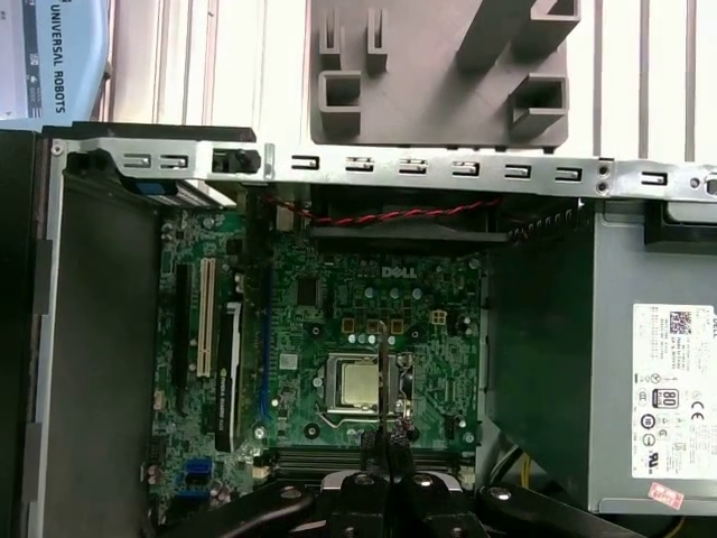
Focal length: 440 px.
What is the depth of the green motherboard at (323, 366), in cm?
33.2
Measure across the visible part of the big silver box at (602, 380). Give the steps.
Actual size: about 13.2 cm
Endpoints: (602, 214), (602, 511)
Size in pixels = 511 - 214 = 297 px
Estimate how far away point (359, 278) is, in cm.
33.7
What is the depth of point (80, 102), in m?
0.315
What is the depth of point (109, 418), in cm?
27.2
